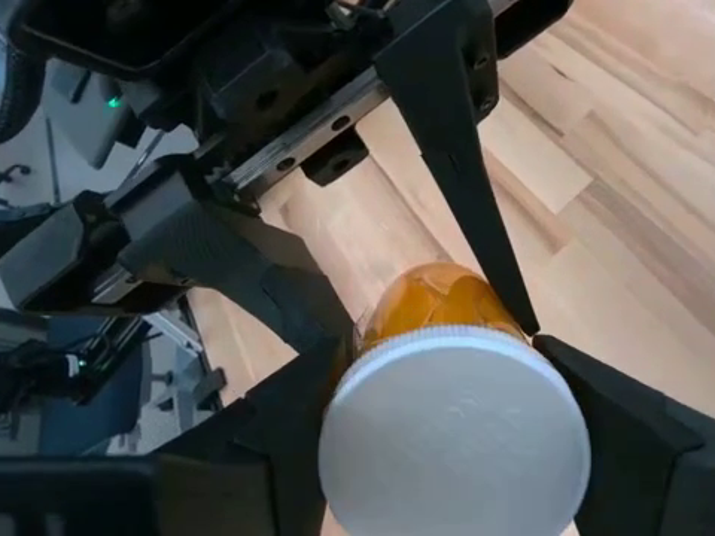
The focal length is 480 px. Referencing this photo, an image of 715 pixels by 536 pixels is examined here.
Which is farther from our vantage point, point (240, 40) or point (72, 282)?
point (72, 282)

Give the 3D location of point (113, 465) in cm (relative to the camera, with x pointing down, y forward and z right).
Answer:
(1.4, 3.6, -1.7)

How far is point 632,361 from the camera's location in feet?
1.09

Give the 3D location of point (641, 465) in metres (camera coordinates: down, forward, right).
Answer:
(0.027, 0.063, 0.039)

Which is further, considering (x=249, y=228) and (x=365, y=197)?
(x=365, y=197)

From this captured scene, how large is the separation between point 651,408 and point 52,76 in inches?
52.15

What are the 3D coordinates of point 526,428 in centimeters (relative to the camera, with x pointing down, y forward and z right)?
(2.5, 7.2, 2.6)

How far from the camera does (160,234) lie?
122mm

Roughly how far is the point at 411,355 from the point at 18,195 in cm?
462.7

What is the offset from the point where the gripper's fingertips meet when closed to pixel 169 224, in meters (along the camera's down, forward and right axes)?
(-0.030, 0.014, -0.065)

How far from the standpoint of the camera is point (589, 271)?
0.37 m

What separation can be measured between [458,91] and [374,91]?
0.03 metres

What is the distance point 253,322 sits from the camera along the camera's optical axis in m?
0.60

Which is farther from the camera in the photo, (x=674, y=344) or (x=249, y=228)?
(x=674, y=344)

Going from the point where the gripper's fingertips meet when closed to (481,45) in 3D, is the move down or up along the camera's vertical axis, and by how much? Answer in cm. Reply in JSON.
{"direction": "up", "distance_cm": 7.4}

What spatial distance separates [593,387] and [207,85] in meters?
0.10

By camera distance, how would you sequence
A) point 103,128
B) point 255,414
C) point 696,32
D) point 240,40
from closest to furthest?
1. point 255,414
2. point 240,40
3. point 696,32
4. point 103,128

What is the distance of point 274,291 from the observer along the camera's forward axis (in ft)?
0.42

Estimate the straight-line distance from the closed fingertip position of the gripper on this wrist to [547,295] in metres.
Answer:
0.31

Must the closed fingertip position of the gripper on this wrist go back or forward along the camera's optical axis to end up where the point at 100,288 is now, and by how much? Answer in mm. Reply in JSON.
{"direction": "forward", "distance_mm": 40}

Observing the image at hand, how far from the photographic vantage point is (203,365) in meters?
0.64

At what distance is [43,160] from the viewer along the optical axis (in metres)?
3.73

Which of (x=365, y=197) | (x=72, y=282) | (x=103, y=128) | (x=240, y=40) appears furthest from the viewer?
(x=103, y=128)

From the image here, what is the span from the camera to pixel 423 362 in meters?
0.07

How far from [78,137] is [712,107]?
1.00 m

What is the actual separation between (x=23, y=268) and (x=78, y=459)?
0.387 ft

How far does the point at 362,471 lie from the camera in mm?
76
